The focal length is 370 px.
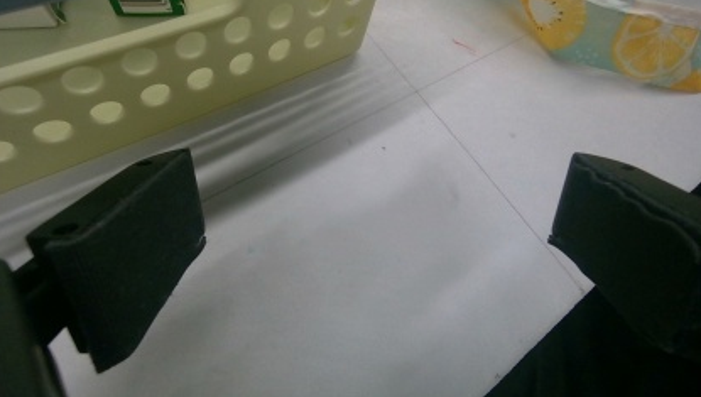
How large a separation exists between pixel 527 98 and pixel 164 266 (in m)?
0.174

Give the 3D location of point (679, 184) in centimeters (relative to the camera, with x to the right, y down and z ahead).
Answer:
(15.8, -0.6, 17.3)

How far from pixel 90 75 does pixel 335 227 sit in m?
0.087

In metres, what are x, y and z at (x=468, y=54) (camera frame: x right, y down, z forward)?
(0.059, -0.072, 0.183)

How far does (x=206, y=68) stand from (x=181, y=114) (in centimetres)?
2.3

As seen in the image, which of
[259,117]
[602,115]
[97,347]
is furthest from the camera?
[602,115]

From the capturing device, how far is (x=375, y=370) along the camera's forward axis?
11.8 centimetres

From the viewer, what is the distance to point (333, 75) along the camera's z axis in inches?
6.43

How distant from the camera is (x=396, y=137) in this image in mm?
156

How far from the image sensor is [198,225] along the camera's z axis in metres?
0.085

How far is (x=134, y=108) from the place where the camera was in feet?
0.394

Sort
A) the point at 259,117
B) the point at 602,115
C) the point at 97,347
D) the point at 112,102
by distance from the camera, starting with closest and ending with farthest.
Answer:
the point at 97,347
the point at 112,102
the point at 259,117
the point at 602,115

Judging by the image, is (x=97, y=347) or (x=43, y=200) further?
(x=43, y=200)

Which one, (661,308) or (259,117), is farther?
(259,117)

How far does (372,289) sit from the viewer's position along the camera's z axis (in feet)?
0.422

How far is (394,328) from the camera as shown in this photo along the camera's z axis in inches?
4.91

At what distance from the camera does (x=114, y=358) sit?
0.063 metres

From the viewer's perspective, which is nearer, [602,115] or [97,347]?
[97,347]

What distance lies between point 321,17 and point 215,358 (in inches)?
4.80

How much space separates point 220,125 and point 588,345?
0.528ft

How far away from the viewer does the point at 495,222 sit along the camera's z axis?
14.8 cm

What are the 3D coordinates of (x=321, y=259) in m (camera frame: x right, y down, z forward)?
(-0.010, 0.022, 0.130)

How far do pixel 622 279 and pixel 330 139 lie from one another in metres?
0.109
